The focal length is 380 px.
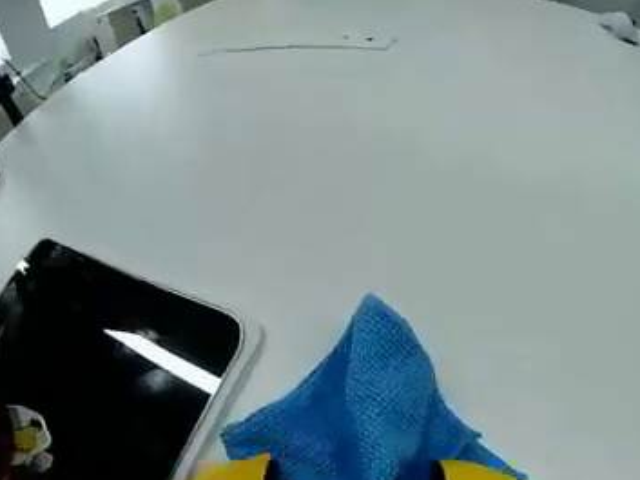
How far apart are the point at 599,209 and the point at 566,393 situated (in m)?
0.13

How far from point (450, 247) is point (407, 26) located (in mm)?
442

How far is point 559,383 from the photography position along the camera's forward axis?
0.422 ft

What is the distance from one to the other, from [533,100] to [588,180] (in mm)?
119

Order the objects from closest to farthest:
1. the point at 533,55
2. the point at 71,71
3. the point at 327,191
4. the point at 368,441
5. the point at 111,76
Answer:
the point at 368,441, the point at 327,191, the point at 533,55, the point at 111,76, the point at 71,71

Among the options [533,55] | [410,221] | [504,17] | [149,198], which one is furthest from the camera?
[504,17]

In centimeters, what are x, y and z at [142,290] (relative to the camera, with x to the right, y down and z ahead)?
(-9.9, 2.6, 19.4)

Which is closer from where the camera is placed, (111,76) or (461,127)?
(461,127)

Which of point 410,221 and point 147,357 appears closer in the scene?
point 147,357

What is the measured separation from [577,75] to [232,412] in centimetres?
47.3

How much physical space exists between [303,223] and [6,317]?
22.7 cm

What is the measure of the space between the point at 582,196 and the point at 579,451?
16.2 cm

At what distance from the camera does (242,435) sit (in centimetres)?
11.4

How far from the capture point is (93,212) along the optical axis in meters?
0.27

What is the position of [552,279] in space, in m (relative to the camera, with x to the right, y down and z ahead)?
(0.116, 0.017, 0.164)

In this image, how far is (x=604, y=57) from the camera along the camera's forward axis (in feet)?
1.31

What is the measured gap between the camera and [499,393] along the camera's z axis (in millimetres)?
131

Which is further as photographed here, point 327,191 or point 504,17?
point 504,17

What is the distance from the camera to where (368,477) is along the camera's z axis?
0.284 ft

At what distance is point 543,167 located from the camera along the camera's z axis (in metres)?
0.23

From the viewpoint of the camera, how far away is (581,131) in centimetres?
25.5

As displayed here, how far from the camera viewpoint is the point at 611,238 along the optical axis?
0.18 meters

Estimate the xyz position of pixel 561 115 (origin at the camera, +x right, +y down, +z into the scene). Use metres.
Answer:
(0.208, -0.118, 0.274)
